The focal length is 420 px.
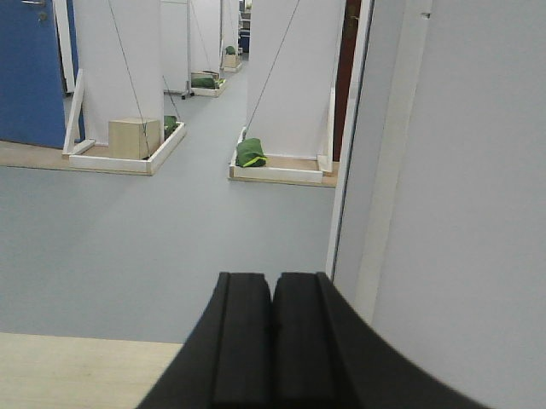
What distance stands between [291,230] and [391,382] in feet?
7.009

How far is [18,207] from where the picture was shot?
224.0 cm

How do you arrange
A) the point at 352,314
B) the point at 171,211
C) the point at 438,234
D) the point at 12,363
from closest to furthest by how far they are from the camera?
the point at 352,314 → the point at 438,234 → the point at 12,363 → the point at 171,211

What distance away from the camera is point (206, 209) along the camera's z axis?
236.0 cm

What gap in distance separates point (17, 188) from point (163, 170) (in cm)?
85.3

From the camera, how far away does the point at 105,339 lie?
1.377 meters

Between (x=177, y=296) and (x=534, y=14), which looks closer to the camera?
(x=534, y=14)

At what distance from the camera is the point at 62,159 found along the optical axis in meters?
2.928

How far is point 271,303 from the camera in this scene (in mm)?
99

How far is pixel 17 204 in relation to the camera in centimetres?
227.2

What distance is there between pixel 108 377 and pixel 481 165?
1170mm

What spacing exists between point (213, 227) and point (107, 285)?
0.638 m

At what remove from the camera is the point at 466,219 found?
0.541 metres

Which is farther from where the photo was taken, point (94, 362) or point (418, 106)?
point (94, 362)

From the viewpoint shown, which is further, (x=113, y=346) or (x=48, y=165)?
(x=48, y=165)

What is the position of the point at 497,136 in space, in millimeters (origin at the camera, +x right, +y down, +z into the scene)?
(256, -63, 493)

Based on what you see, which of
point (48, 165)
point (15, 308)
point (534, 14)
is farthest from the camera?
point (48, 165)

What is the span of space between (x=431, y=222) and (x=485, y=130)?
131mm

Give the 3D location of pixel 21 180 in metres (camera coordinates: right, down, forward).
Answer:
(-1.551, -0.068, 2.583)

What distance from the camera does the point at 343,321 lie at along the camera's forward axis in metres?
0.089

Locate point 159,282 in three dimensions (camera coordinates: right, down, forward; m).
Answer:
(-0.468, 0.366, 1.690)

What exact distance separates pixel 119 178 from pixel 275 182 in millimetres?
1009

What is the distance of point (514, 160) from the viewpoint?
0.483 meters
